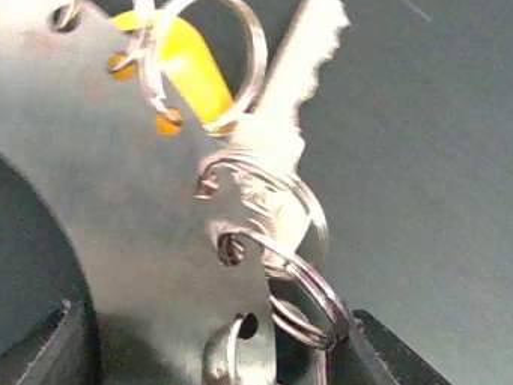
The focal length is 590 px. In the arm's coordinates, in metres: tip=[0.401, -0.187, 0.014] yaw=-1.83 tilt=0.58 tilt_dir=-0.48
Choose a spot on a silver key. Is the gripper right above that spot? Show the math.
Silver key: pixel (270, 131)
Spot straight below the gripper: (210, 341)
Gap right in the image: about 0.009 m
Gap up in the image: about 0.033 m
Image right, in the arm's axes = (cos(yaw), sin(yaw)) = (cos(-1.83), sin(-1.83)) = (-0.256, -0.967)
Image up, in the arm's axes = (-sin(yaw), cos(yaw)) = (0.967, -0.256)
Move = gap right * image right + gap up * image up = 0.009 * (-0.256, -0.967) + 0.033 * (0.967, -0.256) = (0.030, -0.017) m
Goal = tip + move = (0.401, -0.187) + (0.030, -0.017) = (0.431, -0.204) m
Length of the move = sqrt(0.030^2 + (-0.017)^2) = 0.034 m
Lined up (within 0.02 m)? 0.034 >= 0.02, so no
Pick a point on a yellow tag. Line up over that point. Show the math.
Yellow tag: pixel (190, 65)
Spot straight below the gripper: (210, 341)
Gap right in the image: about -0.005 m
Gap up in the image: about 0.044 m
Image right, in the arm's axes = (cos(yaw), sin(yaw)) = (cos(-1.83), sin(-1.83)) = (-0.256, -0.967)
Image up, in the arm's axes = (-sin(yaw), cos(yaw)) = (0.967, -0.256)
Move = gap right * image right + gap up * image up = -0.005 * (-0.256, -0.967) + 0.044 * (0.967, -0.256) = (0.044, -0.006) m
Goal = tip + move = (0.401, -0.187) + (0.044, -0.006) = (0.445, -0.193) m
Length of the move = sqrt(0.044^2 + (-0.006)^2) = 0.044 m
Lined up already (within 0.02 m)? 0.044 >= 0.02, so no
